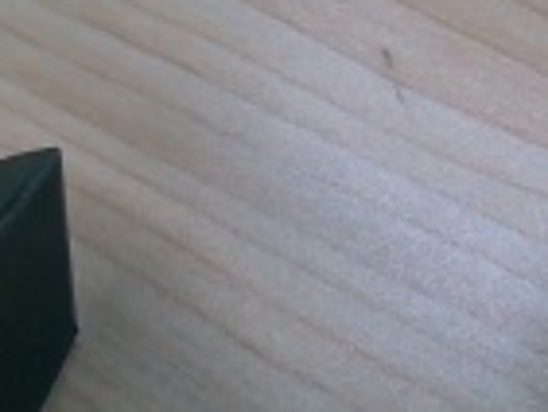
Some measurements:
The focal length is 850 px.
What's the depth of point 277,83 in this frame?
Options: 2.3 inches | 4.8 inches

4.8 inches

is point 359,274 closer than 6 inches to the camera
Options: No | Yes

Yes

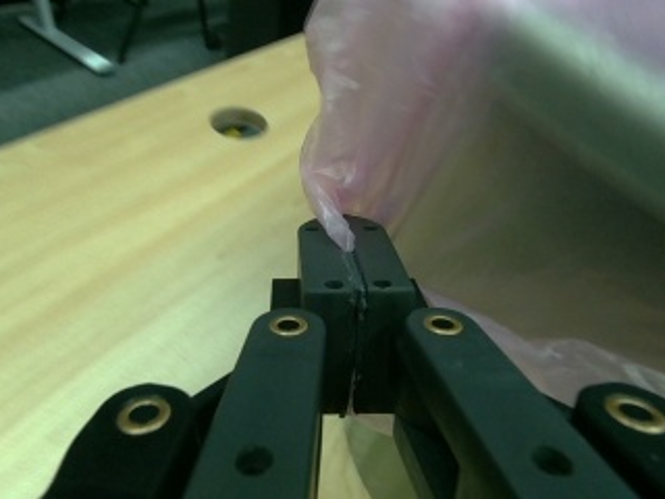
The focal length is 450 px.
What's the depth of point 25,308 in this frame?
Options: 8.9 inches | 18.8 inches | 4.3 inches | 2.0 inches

8.9 inches

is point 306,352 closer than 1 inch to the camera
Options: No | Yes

No

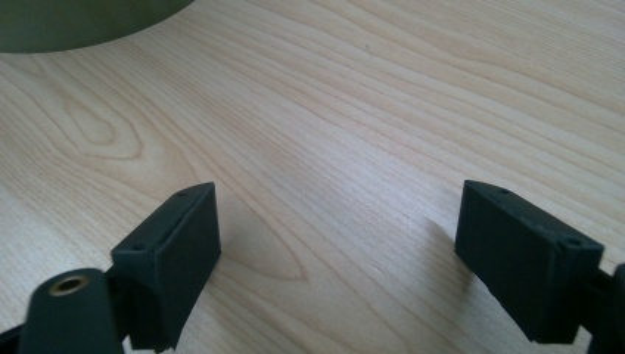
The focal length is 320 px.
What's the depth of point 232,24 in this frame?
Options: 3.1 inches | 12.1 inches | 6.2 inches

6.2 inches

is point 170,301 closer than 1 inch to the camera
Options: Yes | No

No

